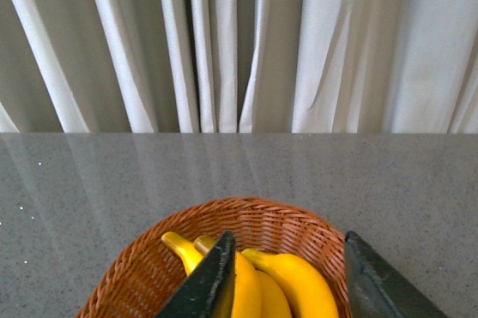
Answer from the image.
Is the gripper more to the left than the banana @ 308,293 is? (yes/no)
yes
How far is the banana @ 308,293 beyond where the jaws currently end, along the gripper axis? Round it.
around 13 centimeters
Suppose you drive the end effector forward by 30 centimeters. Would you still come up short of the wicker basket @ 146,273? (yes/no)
no
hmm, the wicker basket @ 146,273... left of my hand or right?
left
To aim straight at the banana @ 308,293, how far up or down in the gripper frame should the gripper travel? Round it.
down: 18 centimeters
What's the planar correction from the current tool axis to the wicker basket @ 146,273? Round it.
left: 12 centimeters / down: 19 centimeters
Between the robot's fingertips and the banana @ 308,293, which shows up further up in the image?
the robot's fingertips
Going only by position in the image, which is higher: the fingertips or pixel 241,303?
the fingertips
